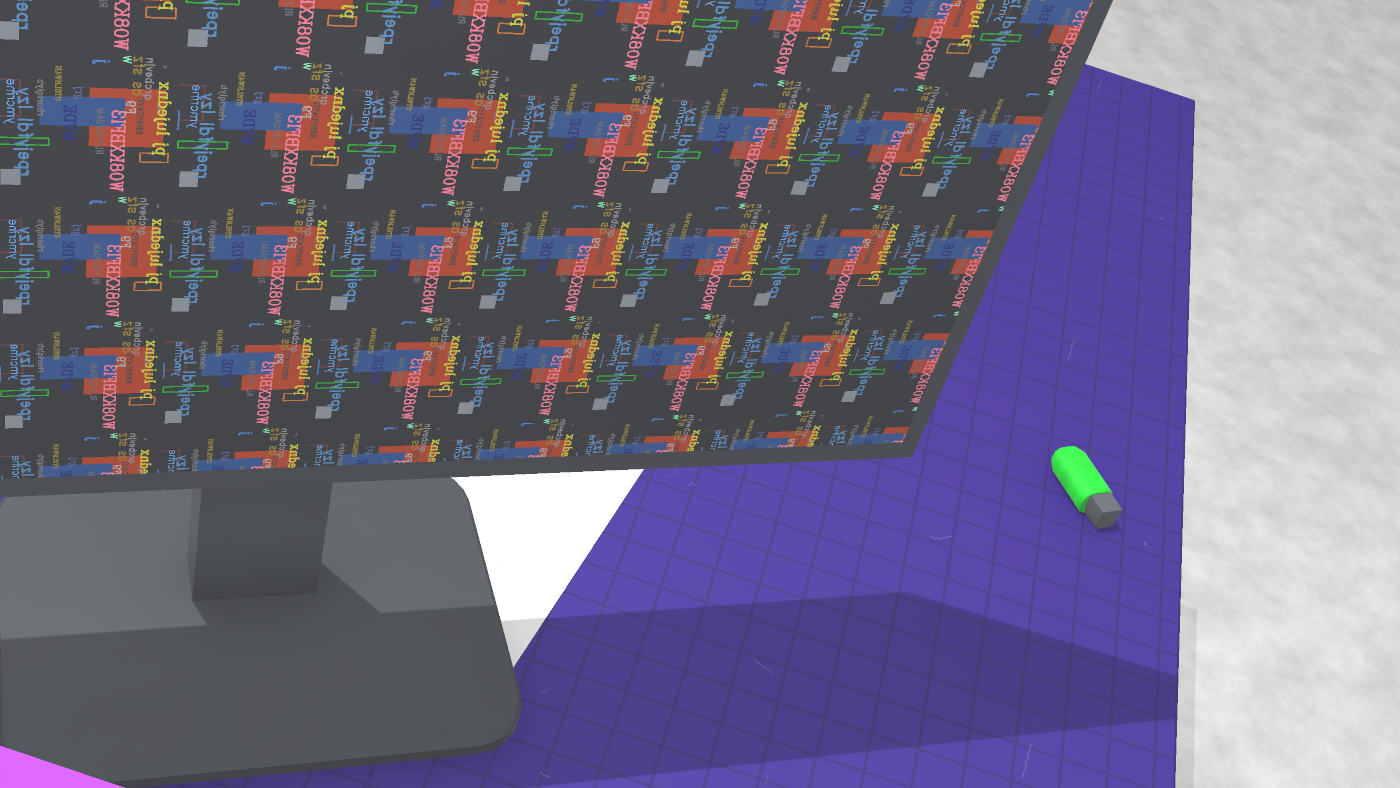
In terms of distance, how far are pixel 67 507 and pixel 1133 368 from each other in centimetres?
62.9

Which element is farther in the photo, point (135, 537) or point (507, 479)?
point (507, 479)

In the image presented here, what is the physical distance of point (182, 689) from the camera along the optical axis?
0.795 metres

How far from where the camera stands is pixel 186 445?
29.45 inches

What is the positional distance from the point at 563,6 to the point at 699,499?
37.3cm

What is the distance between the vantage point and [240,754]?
77.8 centimetres

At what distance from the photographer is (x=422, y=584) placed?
0.868 m

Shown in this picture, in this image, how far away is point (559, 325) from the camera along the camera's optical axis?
75.9 cm

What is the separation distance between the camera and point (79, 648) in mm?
798

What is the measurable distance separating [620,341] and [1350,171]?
249.8 cm

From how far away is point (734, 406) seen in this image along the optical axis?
2.704 ft

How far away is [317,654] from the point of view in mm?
825

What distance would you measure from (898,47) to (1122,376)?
1.565ft

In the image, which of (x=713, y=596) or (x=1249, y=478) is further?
(x=1249, y=478)

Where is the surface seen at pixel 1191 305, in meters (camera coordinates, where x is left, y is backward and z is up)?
(-0.692, -2.618, 0.125)

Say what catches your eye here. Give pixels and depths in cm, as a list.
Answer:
- plug (1085, 486): 102.3 cm

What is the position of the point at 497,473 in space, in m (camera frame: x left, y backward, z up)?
(0.088, -0.812, -0.035)
